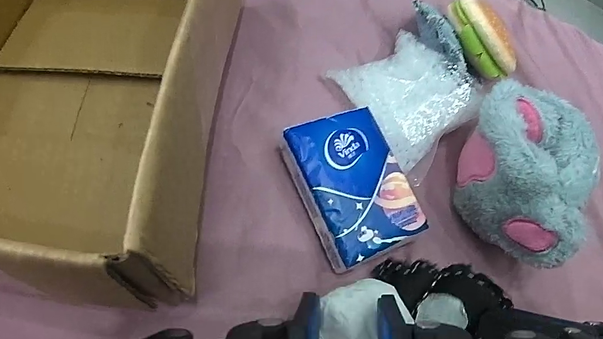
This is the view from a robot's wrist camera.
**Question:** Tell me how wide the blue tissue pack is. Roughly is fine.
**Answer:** 5 centimetres

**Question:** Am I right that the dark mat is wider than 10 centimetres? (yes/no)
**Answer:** I can't spot any dark mat.

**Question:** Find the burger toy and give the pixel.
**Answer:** (483, 36)

